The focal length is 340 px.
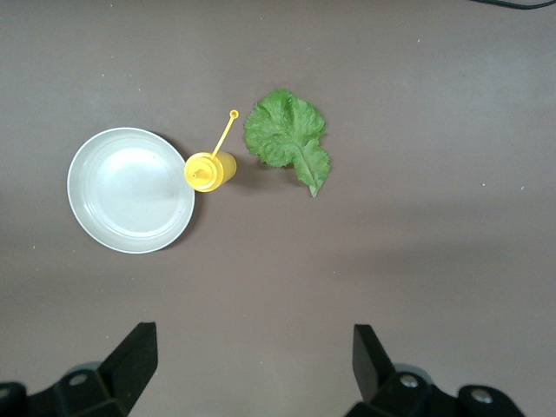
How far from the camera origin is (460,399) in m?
0.10

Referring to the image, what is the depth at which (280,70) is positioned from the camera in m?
0.51

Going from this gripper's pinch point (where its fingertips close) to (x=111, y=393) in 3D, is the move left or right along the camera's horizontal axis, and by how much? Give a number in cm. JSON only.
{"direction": "left", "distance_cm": 4.6}

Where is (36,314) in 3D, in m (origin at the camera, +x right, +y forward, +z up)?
(-0.431, 0.588, -0.184)

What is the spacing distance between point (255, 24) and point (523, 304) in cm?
64.7

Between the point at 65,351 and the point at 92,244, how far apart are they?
0.697 ft

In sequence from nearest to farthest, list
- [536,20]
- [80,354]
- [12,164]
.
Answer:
[536,20]
[12,164]
[80,354]

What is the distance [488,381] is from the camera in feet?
2.01

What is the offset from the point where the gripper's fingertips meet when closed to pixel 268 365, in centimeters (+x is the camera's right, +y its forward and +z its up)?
(-1.0, 44.2, -22.1)

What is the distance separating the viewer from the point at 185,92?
519 millimetres

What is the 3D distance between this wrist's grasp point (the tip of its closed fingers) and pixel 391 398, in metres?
0.08

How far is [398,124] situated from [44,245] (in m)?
0.62

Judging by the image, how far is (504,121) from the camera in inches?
20.74

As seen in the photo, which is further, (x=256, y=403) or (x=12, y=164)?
(x=256, y=403)

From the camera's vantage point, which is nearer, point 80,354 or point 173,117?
point 173,117

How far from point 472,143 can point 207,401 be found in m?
0.65

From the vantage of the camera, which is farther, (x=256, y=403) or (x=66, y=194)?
(x=256, y=403)

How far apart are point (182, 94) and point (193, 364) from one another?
468 mm

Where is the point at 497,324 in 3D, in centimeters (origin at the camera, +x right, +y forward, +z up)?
(38.5, 59.0, -20.3)

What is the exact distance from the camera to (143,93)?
1.702 ft

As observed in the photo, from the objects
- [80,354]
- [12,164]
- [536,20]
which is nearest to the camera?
[536,20]

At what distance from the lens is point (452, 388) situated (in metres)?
0.61

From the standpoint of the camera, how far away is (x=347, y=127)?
20.84 inches

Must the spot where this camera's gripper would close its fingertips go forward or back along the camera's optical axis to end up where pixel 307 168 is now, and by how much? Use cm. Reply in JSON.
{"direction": "forward", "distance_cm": 35.9}

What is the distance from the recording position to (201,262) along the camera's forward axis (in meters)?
0.57

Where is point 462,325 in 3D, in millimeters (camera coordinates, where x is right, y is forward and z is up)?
(323, 590, -205)

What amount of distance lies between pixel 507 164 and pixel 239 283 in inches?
19.02
